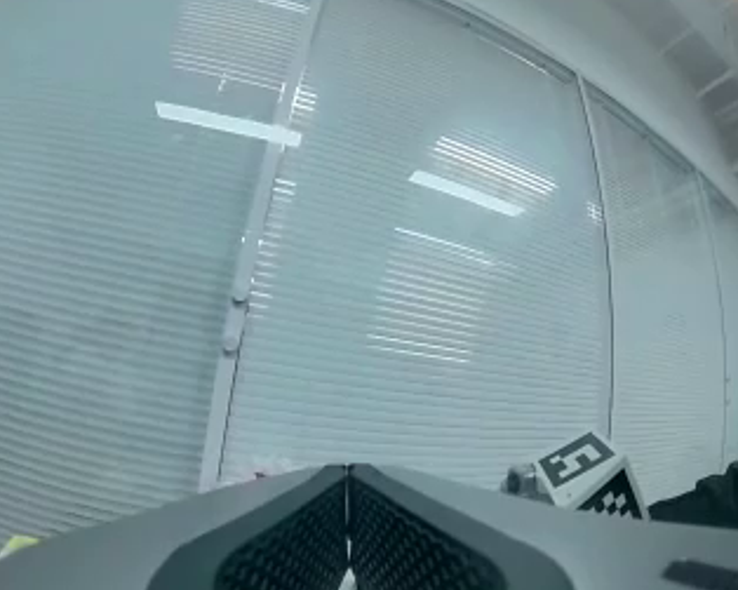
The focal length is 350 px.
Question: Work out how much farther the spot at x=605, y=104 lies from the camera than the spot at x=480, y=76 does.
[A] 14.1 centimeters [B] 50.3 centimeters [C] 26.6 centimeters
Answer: [C] 26.6 centimeters

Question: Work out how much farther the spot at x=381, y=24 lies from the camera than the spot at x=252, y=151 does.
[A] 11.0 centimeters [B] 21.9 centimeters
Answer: [B] 21.9 centimeters

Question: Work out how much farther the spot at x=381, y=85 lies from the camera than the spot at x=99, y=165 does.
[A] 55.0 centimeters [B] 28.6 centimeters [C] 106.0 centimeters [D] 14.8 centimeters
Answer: [B] 28.6 centimeters

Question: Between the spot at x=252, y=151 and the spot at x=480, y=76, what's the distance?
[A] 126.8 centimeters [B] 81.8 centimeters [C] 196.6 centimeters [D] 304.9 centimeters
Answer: [B] 81.8 centimeters

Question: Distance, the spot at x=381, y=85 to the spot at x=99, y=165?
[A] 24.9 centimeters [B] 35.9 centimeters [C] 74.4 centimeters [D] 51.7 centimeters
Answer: [C] 74.4 centimeters

